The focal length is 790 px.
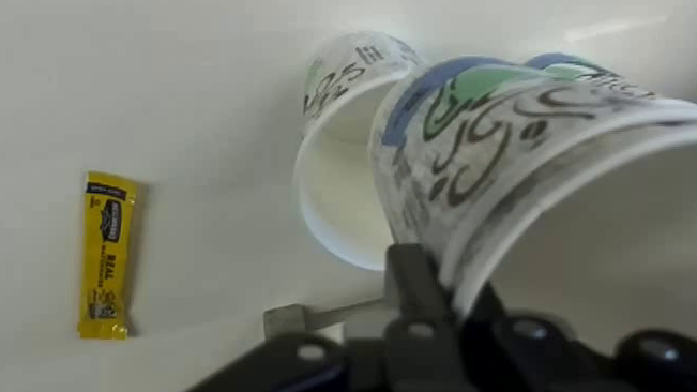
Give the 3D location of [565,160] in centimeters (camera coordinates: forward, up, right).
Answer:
(14.6, 0.7, 3.9)

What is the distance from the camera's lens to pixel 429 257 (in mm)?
162

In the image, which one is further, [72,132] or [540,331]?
[72,132]

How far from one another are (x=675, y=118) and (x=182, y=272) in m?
0.343

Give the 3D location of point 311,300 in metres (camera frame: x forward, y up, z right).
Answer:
(0.471, -0.063, -0.023)

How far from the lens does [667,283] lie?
0.195 meters

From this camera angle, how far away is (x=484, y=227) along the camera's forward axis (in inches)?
5.77

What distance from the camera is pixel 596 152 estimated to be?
14.4cm

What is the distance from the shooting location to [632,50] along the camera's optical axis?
0.420 meters

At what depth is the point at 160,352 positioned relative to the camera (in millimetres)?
476

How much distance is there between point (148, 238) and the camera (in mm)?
435

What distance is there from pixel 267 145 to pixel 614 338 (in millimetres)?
250

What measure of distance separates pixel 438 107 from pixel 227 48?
0.213m

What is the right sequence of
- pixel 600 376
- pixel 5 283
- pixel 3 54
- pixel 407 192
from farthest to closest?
pixel 5 283 → pixel 3 54 → pixel 407 192 → pixel 600 376

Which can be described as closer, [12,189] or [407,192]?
[407,192]

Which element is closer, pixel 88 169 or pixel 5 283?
pixel 88 169

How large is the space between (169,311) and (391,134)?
28.3 centimetres

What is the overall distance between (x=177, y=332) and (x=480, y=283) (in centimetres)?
35.8

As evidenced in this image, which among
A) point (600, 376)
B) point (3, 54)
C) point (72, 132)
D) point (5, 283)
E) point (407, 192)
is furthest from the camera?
point (5, 283)

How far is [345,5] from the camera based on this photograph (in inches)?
15.23

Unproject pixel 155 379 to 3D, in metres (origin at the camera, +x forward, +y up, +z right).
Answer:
(0.486, -0.116, -0.121)

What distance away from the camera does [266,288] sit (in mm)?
463

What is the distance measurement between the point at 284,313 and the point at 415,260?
314mm
